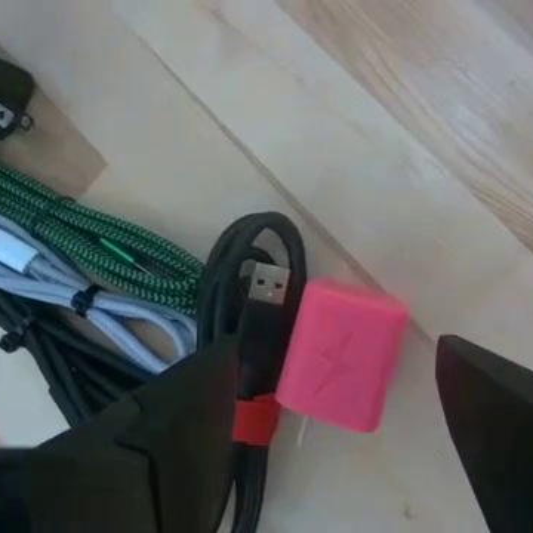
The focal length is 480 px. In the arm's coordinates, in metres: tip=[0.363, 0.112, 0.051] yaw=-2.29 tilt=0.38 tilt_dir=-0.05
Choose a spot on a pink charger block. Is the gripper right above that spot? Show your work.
Pink charger block: at (353, 317)
Spot straight below the gripper: (356, 326)
Offset right in the image ≈ -0.001 m
Offset up in the image ≈ 0.002 m
Image right, in the arm's axes = (cos(yaw), sin(yaw)) = (cos(-2.29), sin(-2.29)) = (-0.659, -0.752)
Image up, in the arm's axes = (-sin(yaw), cos(yaw)) = (0.752, -0.659)
Move = offset right · image right + offset up · image up = -0.001 · (-0.659, -0.752) + 0.002 · (0.752, -0.659) = (0.002, -0.001) m
Target = tip + move = (0.363, 0.112) + (0.002, -0.001) = (0.365, 0.111) m
Distance to move = √(0.002² + (-0.001)²) = 0.002 m
Lined up (within 0.02 m)? 0.002 < 0.02, so yes
